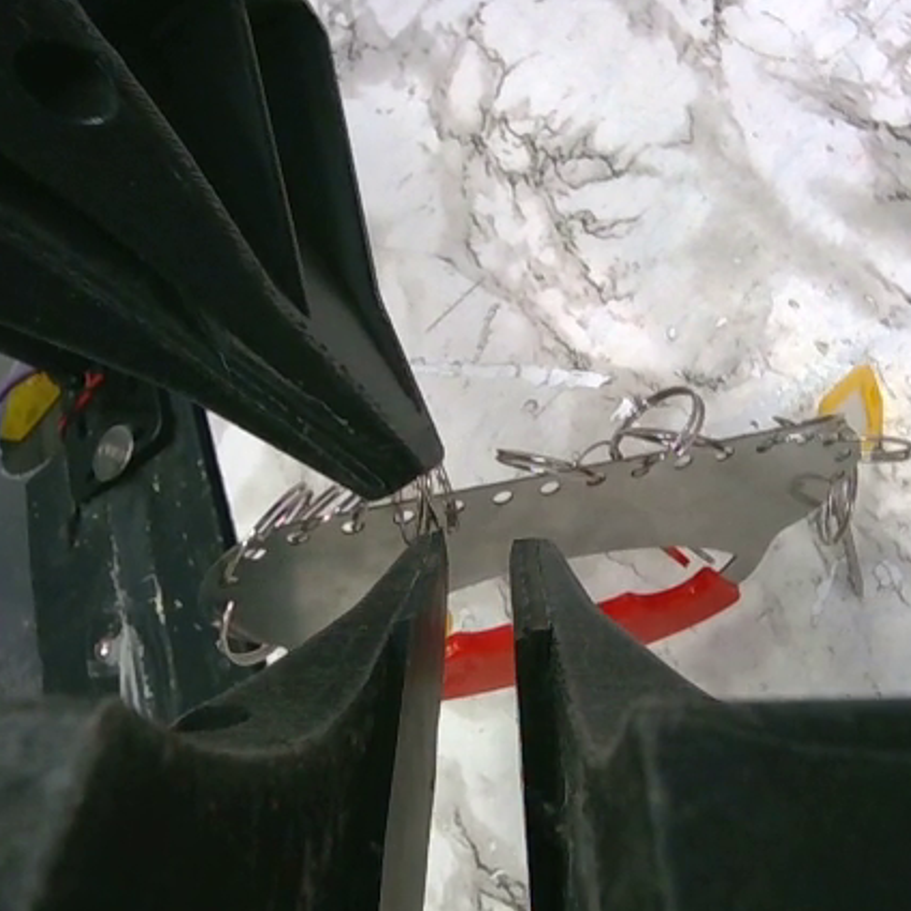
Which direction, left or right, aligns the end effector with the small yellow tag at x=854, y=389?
right

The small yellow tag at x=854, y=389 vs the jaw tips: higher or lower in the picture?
higher

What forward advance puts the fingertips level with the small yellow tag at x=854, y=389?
0.092 m

